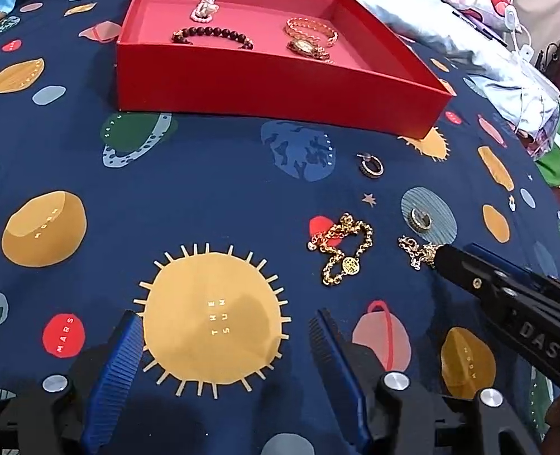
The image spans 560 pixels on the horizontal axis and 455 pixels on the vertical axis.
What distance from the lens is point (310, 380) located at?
138 mm

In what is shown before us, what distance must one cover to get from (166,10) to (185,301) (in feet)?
1.013

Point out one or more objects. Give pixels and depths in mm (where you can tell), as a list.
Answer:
- gold bangle [300,23]
- gold chain bracelet [341,247]
- dark bead bracelet [213,36]
- red box [280,85]: 199 mm

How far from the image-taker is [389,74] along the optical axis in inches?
11.79

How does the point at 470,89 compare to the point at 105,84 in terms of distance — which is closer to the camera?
the point at 105,84

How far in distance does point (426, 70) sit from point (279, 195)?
7.26 inches

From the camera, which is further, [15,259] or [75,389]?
[15,259]

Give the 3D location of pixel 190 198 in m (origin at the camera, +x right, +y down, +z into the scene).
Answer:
(-0.045, -0.015, 0.170)

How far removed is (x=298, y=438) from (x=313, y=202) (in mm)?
123

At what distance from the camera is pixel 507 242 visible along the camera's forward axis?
238 millimetres

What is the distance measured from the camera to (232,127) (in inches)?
8.18

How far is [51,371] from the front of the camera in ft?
0.341

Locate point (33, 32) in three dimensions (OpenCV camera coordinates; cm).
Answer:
(-23.1, -19.4, 22.9)

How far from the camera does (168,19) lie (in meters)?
0.281

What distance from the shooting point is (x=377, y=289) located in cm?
17.5

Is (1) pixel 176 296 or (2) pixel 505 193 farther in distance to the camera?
(2) pixel 505 193

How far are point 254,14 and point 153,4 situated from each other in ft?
0.373

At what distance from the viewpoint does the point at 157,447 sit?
103 mm
